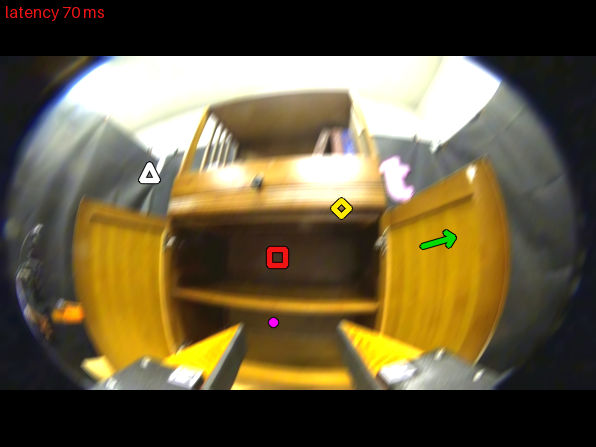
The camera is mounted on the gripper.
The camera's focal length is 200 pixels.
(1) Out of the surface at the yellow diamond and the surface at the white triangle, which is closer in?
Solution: the surface at the yellow diamond
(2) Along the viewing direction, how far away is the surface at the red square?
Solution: roughly 812 millimetres
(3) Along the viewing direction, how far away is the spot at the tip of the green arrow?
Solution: roughly 171 millimetres
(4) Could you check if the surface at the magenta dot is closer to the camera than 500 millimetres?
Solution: no
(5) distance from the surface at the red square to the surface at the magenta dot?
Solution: roughly 343 millimetres
